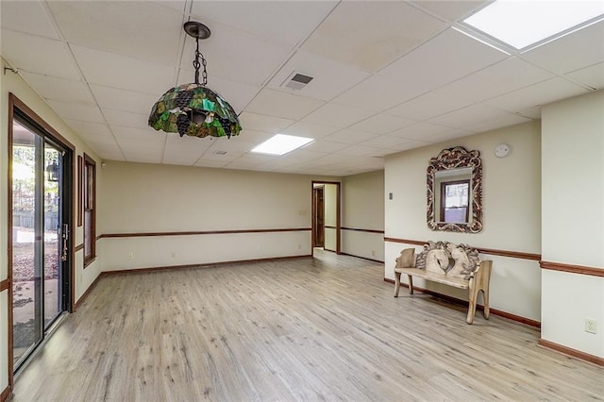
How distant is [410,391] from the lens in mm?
2166

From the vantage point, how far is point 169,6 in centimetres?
146

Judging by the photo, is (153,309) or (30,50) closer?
(30,50)

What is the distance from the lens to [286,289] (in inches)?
195

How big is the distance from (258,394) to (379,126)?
301 centimetres

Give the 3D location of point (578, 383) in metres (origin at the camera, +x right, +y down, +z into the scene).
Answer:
(2.14, 1.42, 2.26)

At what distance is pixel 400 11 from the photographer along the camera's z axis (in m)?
1.52

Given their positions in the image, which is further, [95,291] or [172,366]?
[95,291]

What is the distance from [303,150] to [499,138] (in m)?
2.77

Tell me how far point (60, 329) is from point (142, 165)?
380cm

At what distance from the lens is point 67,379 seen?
90.3 inches

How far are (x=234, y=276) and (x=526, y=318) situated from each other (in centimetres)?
466

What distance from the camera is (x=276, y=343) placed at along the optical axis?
9.68 feet

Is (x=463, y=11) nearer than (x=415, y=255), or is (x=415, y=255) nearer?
(x=463, y=11)

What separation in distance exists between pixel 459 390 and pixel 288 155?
4.12m

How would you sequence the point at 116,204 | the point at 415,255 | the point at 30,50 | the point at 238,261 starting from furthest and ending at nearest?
the point at 238,261, the point at 116,204, the point at 415,255, the point at 30,50

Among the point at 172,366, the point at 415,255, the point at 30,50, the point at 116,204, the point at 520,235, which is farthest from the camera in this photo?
the point at 116,204

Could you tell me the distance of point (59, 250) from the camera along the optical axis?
350 centimetres

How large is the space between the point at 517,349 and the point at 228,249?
5.80 metres

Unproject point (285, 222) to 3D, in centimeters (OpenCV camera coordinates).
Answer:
(-45, 58, 789)

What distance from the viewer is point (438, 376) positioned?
236 cm

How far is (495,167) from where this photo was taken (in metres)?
3.75

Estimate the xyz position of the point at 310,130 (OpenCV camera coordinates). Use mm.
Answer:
(115, -900, 3725)
